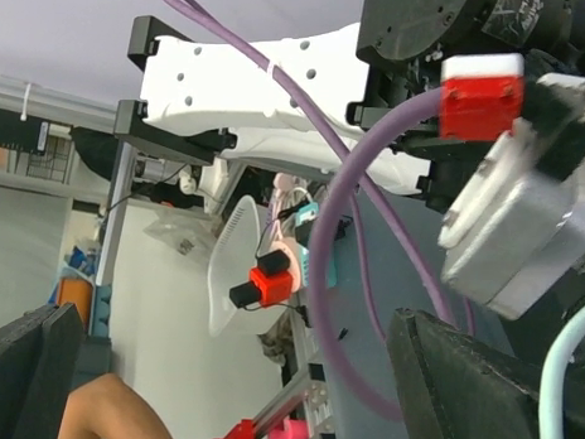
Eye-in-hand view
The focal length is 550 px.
Compare the depth of the point at (185, 93) and the point at (138, 155). Which is farther? Answer: point at (138, 155)
Compare the depth of the point at (281, 23) and the point at (324, 415). Which is farther? Answer: point at (324, 415)
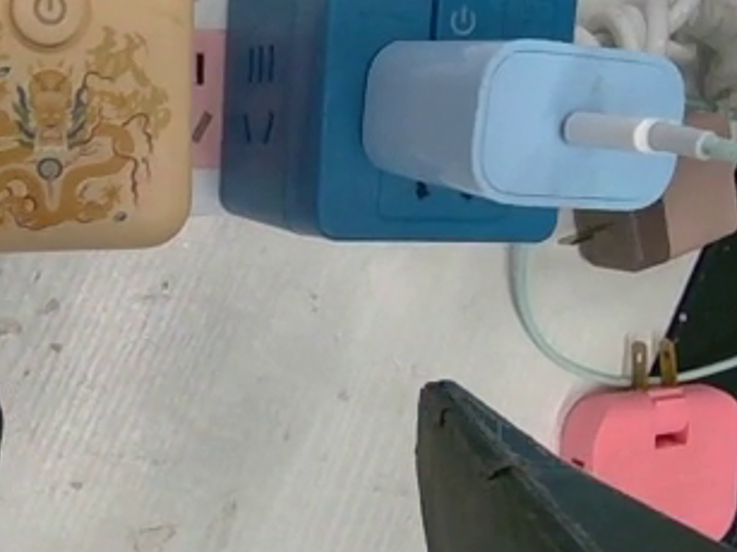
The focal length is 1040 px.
Compare the depth of the point at (394, 30) and the point at (109, 457). Which is farther? Answer: point at (109, 457)
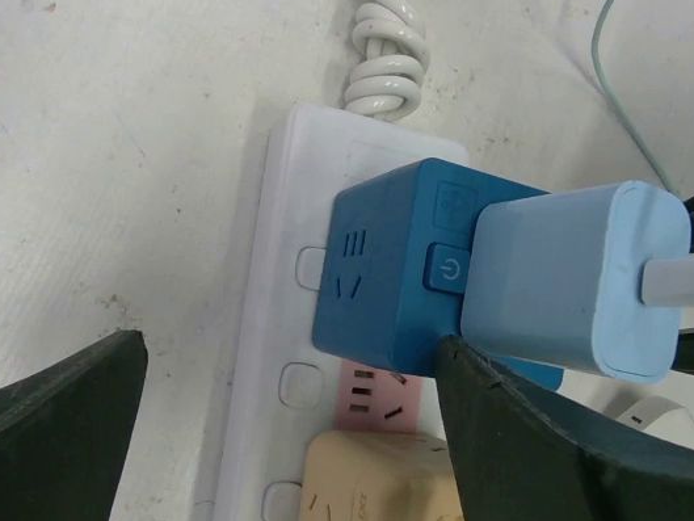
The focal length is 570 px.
Compare the depth of the point at (429, 311) and the point at (528, 146). Which is farther? Answer: point at (528, 146)
